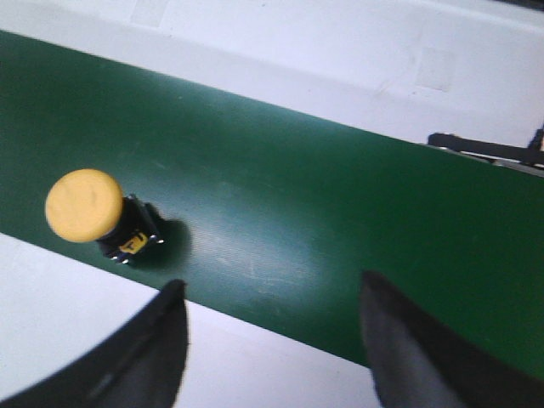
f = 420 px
Question: Estimate the distance from the camera to the point at x=407, y=378. Tell me briefly.
Answer: Looks like 8.1 cm.

Question: Can you tell how far the point at x=527, y=261 is from the camera? Tell me briefly.
Answer: 26.0 cm or so.

Question: Which is nearer to us in this shot, the point at x=422, y=78 or the point at x=293, y=370? Tell me briefly.
Answer: The point at x=293, y=370 is closest.

Question: How far does the point at x=313, y=339 lie from the point of view of this shot? Tell me briefly.
Answer: Somewhere near 25.6 cm.

Question: Does the camera see the point at x=116, y=122 from a shorter distance than the point at x=406, y=121?
Answer: yes

Question: In the actual world, the point at x=527, y=261 is how far from the point at x=407, y=378? Tell me briefly.
Answer: approx 22.3 cm

